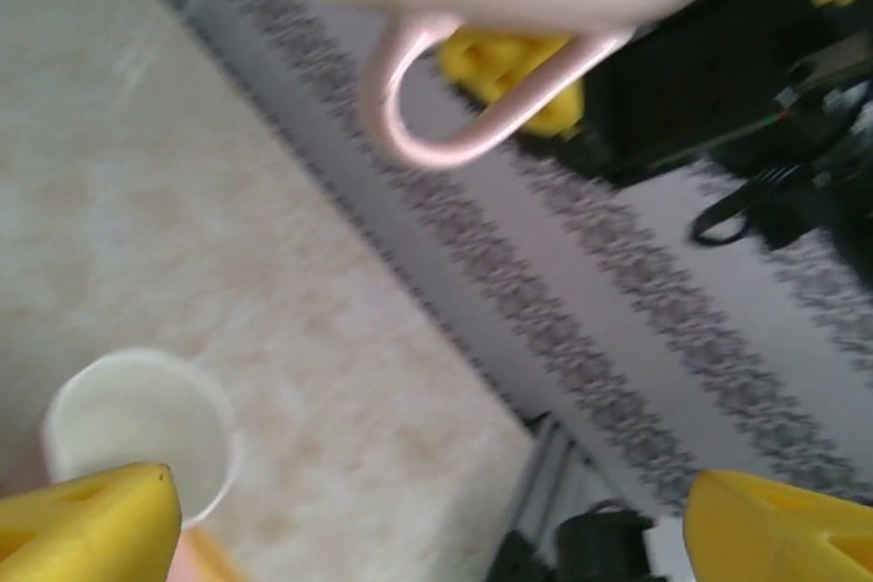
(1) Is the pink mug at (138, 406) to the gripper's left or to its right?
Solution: left
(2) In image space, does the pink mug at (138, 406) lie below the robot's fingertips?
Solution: No.
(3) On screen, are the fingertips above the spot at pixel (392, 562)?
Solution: Yes.
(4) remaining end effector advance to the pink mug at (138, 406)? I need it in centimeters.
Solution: Something like 16 cm.
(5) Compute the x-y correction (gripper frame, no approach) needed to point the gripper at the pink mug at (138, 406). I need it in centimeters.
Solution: To center the pink mug at (138, 406) on the tool axis, the gripper moves 14 cm to the left and 11 cm down.
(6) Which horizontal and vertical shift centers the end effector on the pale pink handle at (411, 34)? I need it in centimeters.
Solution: Go 0 cm to the left and 6 cm up.
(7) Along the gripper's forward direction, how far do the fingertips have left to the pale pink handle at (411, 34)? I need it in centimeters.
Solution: Approx. 7 cm.
